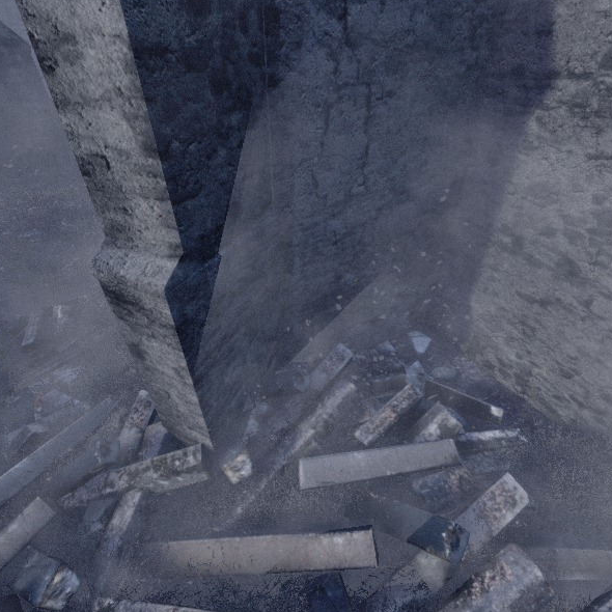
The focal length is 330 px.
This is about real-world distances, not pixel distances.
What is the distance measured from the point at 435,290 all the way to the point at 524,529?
113 inches

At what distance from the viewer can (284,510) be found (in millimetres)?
2761

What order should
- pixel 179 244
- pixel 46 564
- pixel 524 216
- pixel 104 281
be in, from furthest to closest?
pixel 524 216 → pixel 46 564 → pixel 104 281 → pixel 179 244

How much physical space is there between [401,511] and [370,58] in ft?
11.5

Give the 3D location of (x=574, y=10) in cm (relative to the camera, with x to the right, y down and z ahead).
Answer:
(214, -236, 259)

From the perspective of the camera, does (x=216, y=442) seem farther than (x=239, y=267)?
Yes

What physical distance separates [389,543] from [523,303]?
2.82 metres

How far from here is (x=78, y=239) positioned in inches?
304

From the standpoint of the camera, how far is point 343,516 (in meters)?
2.73

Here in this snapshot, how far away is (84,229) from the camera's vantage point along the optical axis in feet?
24.5

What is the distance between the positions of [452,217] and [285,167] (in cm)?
242

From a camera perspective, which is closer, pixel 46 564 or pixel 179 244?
pixel 179 244

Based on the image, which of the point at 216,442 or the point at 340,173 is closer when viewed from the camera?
the point at 216,442

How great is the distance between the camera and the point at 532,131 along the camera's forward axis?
3.10 m

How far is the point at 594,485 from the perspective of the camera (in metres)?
2.89

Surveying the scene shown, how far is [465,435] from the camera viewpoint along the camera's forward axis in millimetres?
3423

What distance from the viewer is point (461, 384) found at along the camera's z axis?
13.9 feet

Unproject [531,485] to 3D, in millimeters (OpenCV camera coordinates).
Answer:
(1980, 1576, 2920)

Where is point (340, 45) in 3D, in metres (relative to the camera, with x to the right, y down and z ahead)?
(0.26, -1.96, 2.46)

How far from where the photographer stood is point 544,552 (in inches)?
97.2

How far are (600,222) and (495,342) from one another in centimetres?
177

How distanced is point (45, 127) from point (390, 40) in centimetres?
1361

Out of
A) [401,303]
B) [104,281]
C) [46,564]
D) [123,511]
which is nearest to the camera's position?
[104,281]
